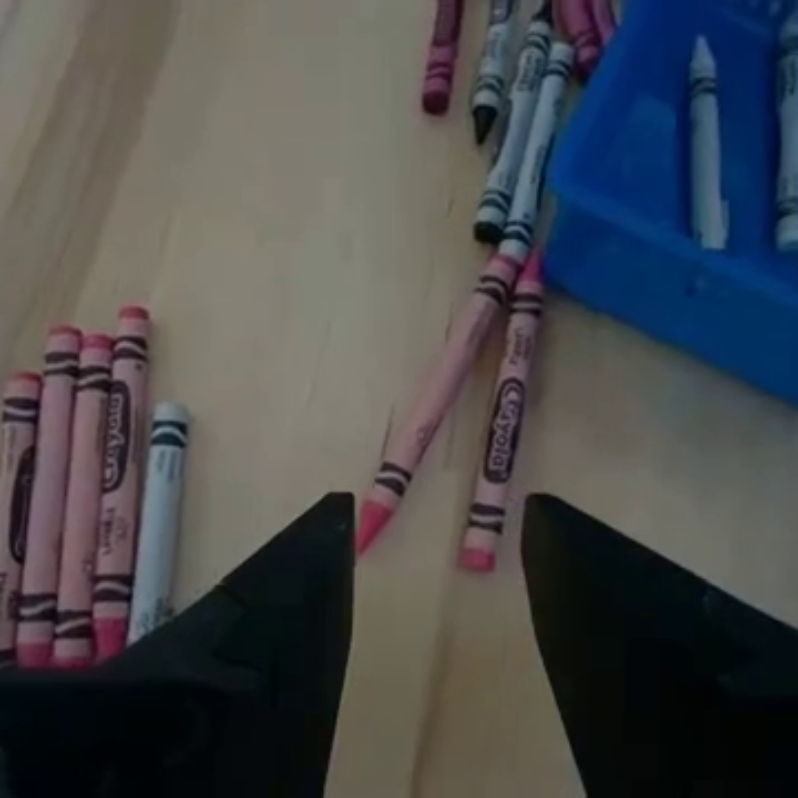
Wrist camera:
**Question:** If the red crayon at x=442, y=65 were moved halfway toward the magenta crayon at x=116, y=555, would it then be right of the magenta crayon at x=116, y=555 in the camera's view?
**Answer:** yes

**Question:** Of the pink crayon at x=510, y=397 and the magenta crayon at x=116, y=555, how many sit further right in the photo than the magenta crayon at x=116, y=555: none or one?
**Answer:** one

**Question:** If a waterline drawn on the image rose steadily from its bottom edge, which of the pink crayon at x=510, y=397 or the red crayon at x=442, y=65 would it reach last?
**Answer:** the red crayon

